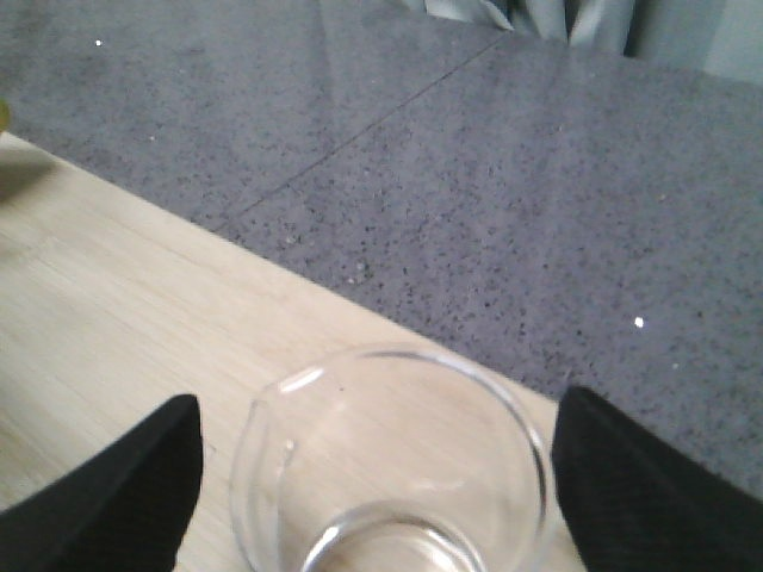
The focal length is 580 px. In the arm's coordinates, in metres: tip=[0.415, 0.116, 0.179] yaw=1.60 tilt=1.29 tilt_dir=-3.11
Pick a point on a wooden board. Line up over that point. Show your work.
Wooden board: pixel (131, 309)
Going straight down, the gripper lands at: (393, 539)
Error right in the image ≈ -0.087 m
Error up in the image ≈ 0.082 m
Image right, in the arm's axes = (cos(yaw), sin(yaw)) = (cos(1.60), sin(1.60)) = (-0.029, 1.000)
Image up, in the arm's axes = (-sin(yaw), cos(yaw)) = (-1.000, -0.029)
Move = error right * image right + error up * image up = -0.087 * (-0.029, 1.000) + 0.082 * (-1.000, -0.029) = (-0.079, -0.089) m
New position = tip + move = (0.415, 0.116) + (-0.079, -0.089) = (0.336, 0.027) m
Distance to move = sqrt((-0.079)^2 + (-0.089)^2) = 0.119 m
Lined up to begin with (within 0.02 m)? 0.119 >= 0.02, so no
